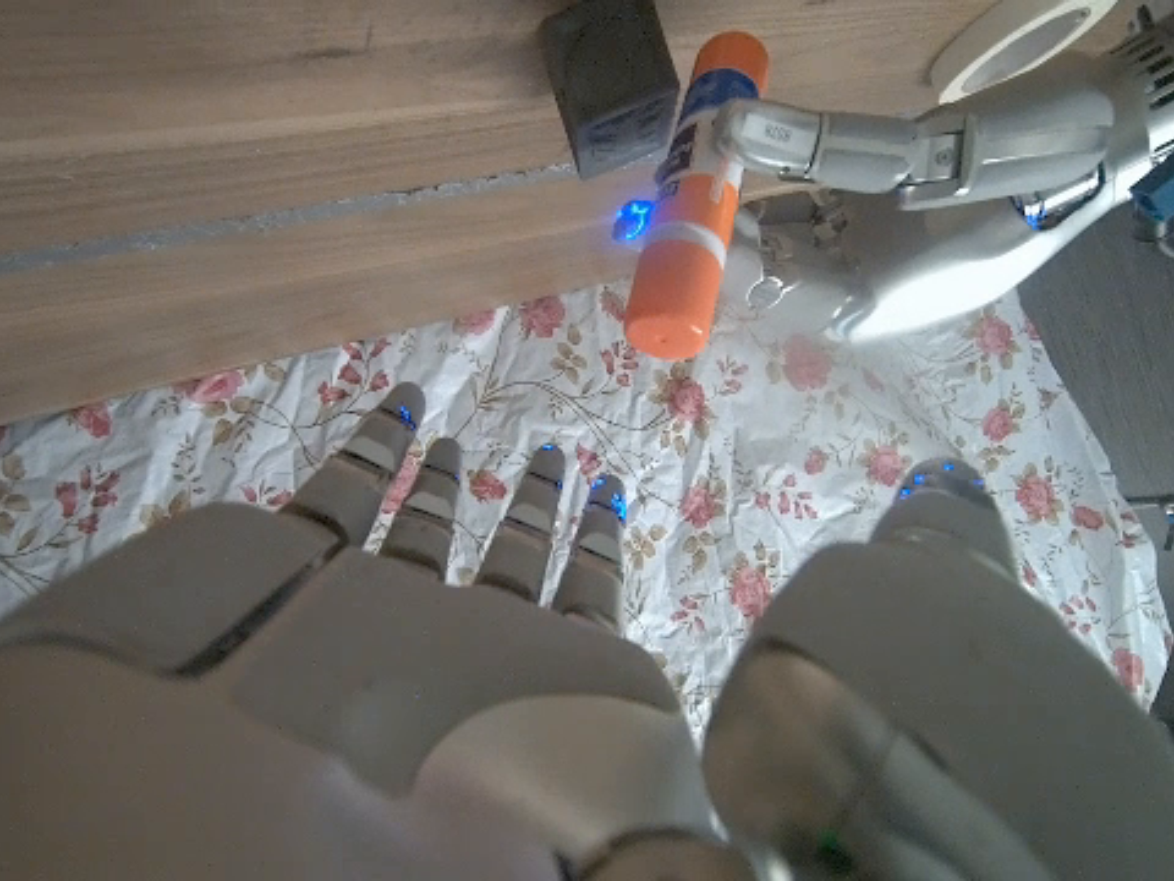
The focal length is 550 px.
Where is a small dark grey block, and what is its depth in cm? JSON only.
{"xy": [605, 47], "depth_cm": 26.6}
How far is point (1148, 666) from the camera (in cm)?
85.5
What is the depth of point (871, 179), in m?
0.15
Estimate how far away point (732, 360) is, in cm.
72.6
